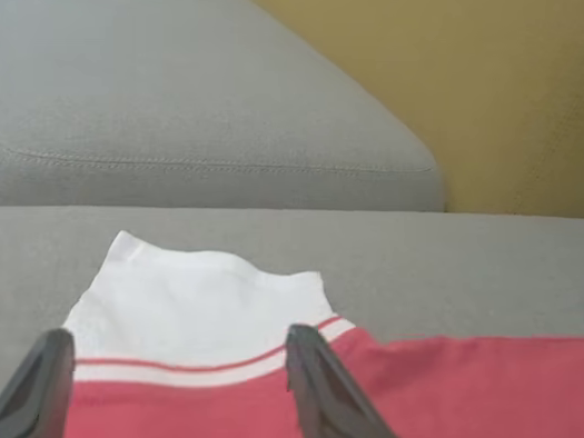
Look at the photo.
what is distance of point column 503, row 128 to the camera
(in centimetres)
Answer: 71.0
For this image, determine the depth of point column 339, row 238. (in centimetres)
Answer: 41.2
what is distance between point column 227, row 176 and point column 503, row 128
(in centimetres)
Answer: 34.0
